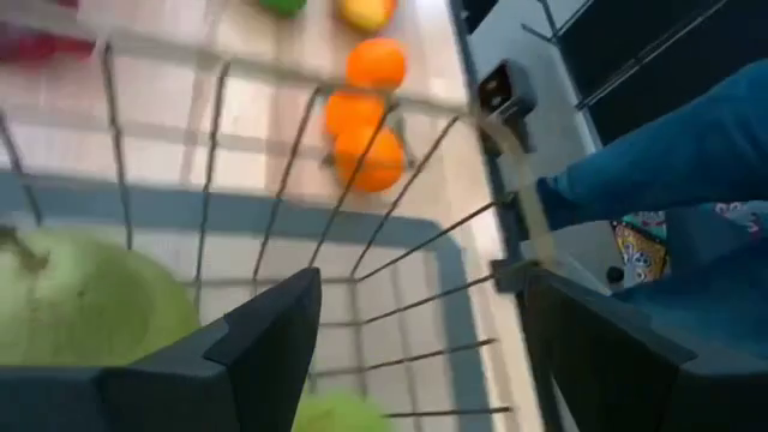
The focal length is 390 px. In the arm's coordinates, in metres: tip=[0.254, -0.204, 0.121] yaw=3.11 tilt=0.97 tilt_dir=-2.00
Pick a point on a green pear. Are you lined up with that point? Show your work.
Green pear: at (97, 307)
Spot straight below the gripper: (295, 356)
Offset right in the image ~ -0.080 m
Offset up in the image ~ -0.006 m, after correcting for the viewing angle (in raw pixels, the point is above the landing spot)
Image right, in the arm's axes = (cos(yaw), sin(yaw)) = (cos(3.11), sin(3.11)) = (-1.000, 0.032)
Image up, in the arm's axes = (-sin(yaw), cos(yaw)) = (-0.032, -1.000)
Move = offset right * image right + offset up * image up = -0.080 * (-1.000, 0.032) + (-0.006) * (-0.032, -1.000) = (0.080, 0.003) m
Target = tip + move = (0.254, -0.204) + (0.080, 0.003) = (0.334, -0.201) m
Distance to move = sqrt(0.080**2 + 0.003**2) = 0.080 m
Lined up (within 0.02 m)? 0.080 >= 0.02, so no
